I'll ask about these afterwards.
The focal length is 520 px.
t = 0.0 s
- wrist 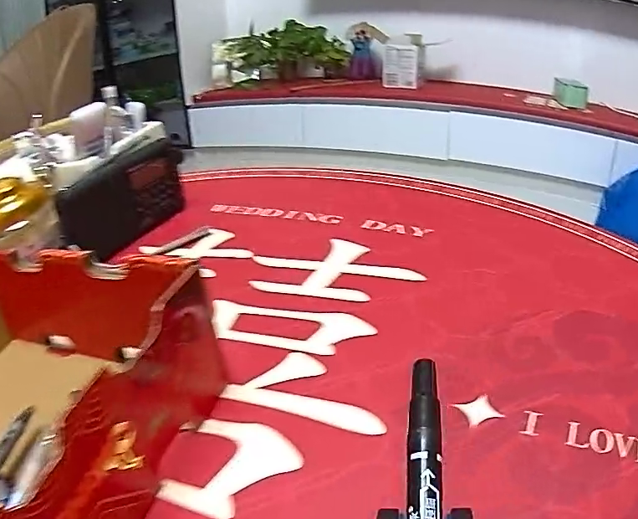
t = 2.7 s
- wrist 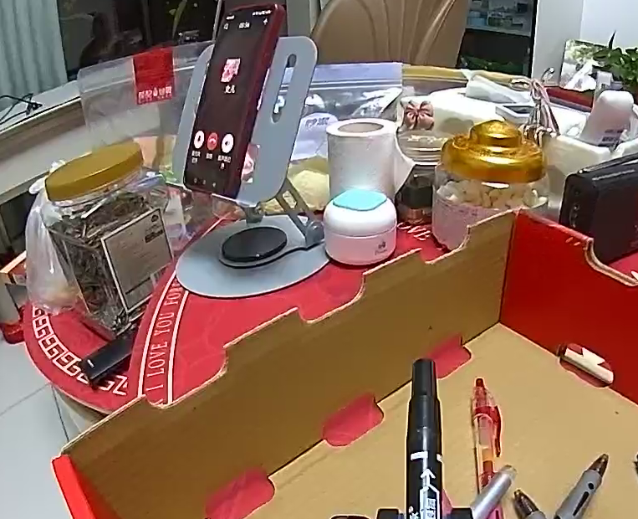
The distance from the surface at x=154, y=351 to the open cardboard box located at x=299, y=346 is 17.5 centimetres.
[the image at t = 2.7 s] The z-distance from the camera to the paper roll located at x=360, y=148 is 44.5 centimetres.
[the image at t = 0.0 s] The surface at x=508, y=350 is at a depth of 32.4 centimetres.
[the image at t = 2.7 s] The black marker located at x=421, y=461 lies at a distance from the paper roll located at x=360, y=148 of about 35.7 centimetres.
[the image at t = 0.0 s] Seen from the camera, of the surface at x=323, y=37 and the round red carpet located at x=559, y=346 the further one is the surface at x=323, y=37.
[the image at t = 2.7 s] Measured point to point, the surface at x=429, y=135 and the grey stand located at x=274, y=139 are 20.0 centimetres apart.
